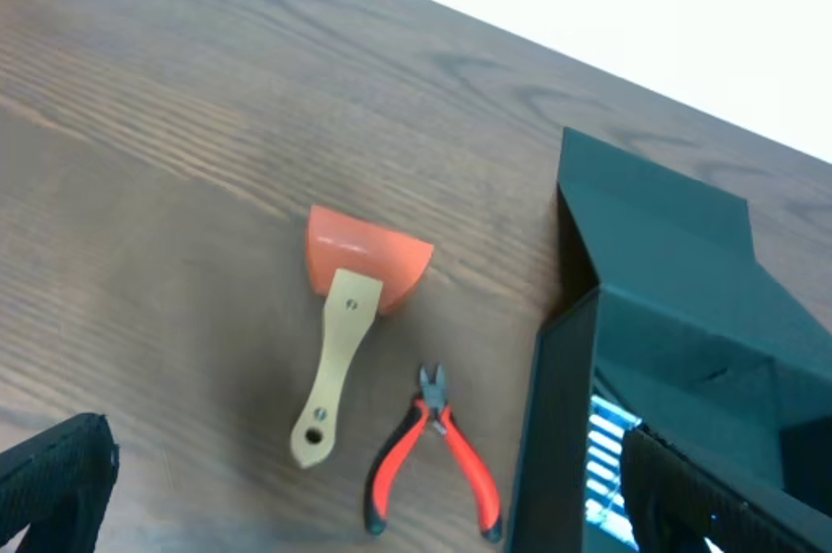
**Is the tool center point of the end effector to the left of the orange blade?
(A) No
(B) Yes**
(A)

**Moving left or right — which one takes the gripper away from the cream handle?
(A) left
(B) right**
(B)

